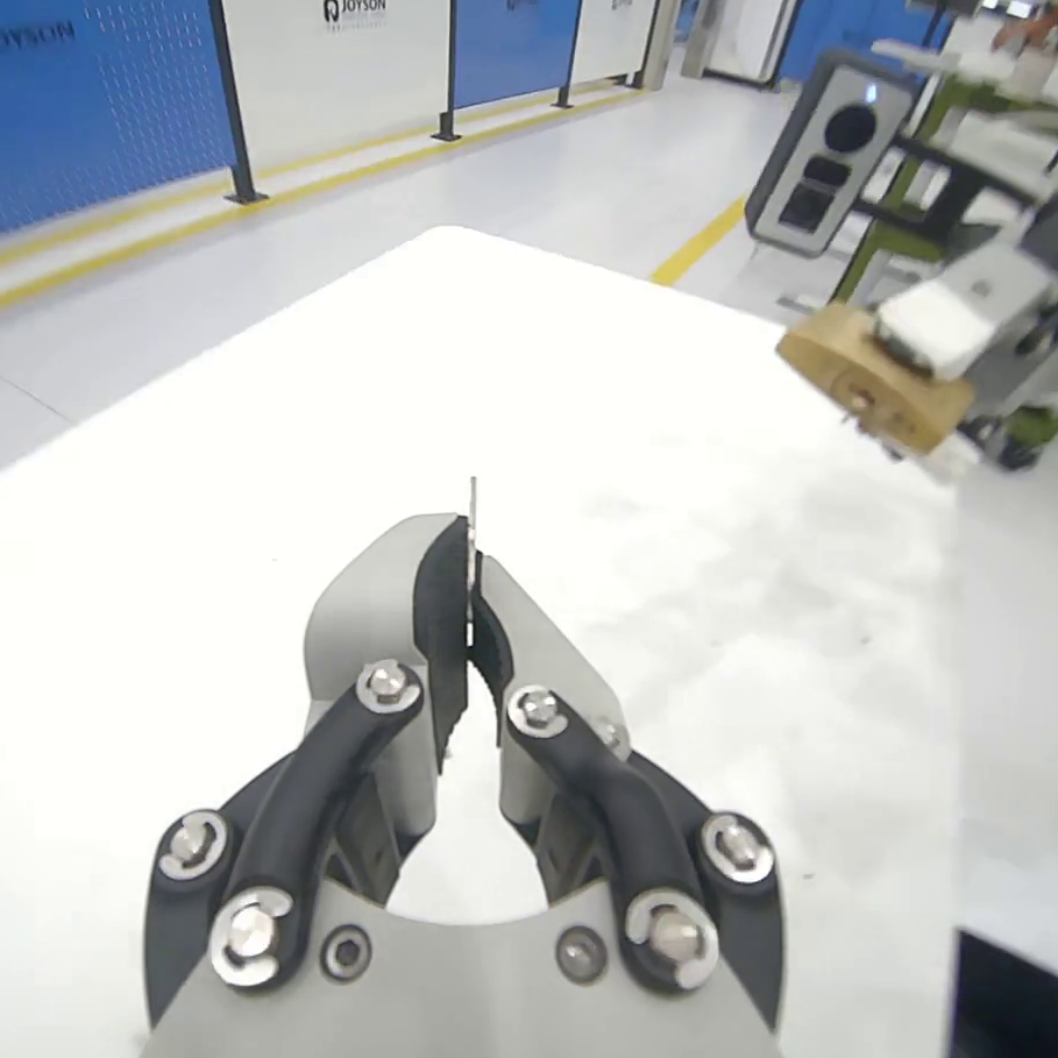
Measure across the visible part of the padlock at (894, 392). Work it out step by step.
Real size ≈ 4.5 cm
Endpoints: (797, 322), (951, 433)
Apparent size = √((951 - 797)² + (433 - 322)²) = 190 px
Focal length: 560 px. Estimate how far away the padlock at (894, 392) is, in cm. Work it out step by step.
Distance from the camera = focal length × real size / apparent size = 560 × 4.5 / 190 = 13.3 cm
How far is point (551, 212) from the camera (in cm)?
243.0
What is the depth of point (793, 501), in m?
0.405
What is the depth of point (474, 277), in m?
0.590
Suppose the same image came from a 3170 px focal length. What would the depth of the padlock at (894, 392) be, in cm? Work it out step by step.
Distance from the camera = focal length × real size / apparent size = 3170 × 4.5 / 190 = 75.1 cm
